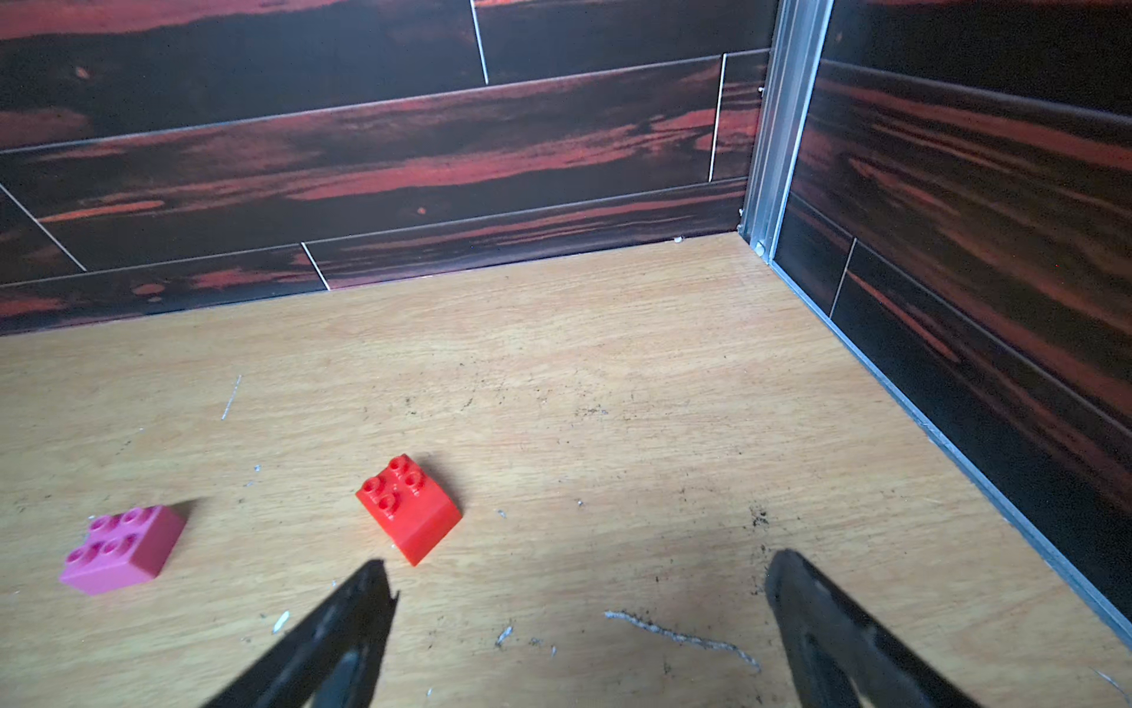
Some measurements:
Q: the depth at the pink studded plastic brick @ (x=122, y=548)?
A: approx. 206 millimetres
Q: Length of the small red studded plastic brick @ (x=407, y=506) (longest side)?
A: approx. 50 millimetres
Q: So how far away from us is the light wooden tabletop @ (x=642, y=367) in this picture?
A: approx. 304 millimetres
